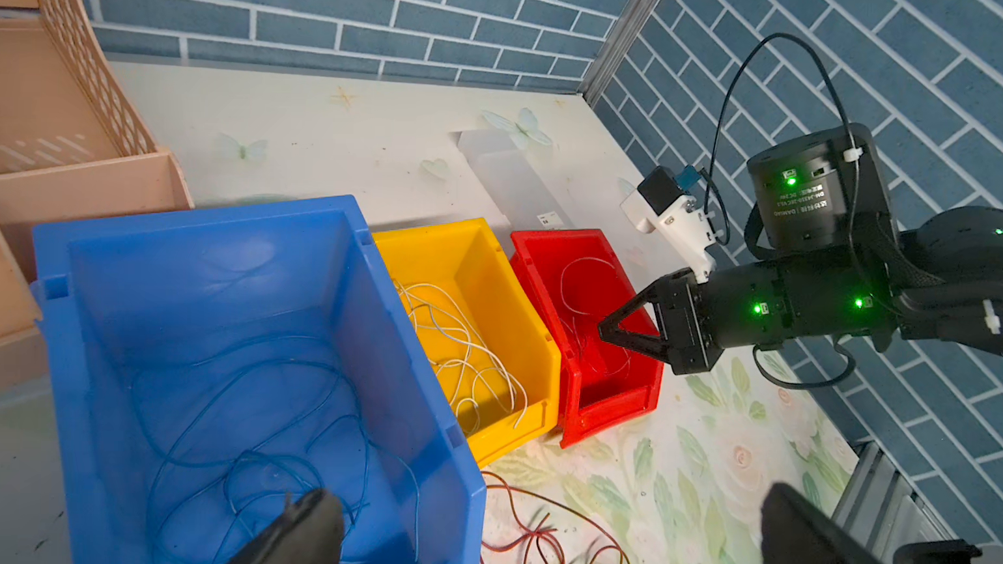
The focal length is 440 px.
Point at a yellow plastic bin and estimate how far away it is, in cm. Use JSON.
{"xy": [451, 258], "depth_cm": 40.6}
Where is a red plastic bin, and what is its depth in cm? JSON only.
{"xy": [616, 370], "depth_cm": 45.5}
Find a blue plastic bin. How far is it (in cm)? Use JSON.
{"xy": [243, 375], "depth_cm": 30.3}
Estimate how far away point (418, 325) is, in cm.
38.9
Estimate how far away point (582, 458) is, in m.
0.394
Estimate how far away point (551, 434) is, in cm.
39.3
